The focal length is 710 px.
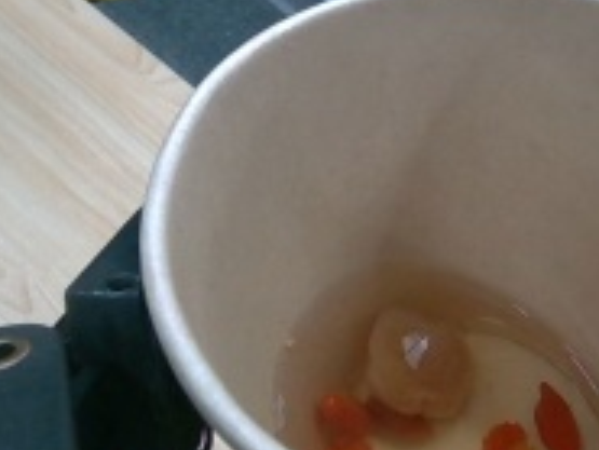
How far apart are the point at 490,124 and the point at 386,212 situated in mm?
25

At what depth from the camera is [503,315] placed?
138mm

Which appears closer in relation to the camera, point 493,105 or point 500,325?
point 493,105

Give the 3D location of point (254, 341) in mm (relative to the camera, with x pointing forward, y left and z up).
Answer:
(98, 6, -15)

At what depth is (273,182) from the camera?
9.6cm

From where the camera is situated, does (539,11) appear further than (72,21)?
No

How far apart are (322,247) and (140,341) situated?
0.046 m

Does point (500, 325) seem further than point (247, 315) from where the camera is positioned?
Yes

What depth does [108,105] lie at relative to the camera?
0.480 metres

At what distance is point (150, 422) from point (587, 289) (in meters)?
0.077

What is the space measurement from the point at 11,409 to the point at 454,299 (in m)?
0.095

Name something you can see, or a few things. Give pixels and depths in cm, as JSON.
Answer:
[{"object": "paper cup", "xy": [500, 144], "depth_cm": 11.2}]

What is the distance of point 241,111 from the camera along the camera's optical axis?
0.286 feet

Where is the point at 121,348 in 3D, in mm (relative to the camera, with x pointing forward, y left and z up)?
(75, 17, -12)

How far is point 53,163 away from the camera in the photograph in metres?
0.438

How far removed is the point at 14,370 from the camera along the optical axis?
6.8cm

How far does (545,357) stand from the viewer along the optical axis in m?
0.134

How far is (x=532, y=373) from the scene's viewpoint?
13.2 centimetres
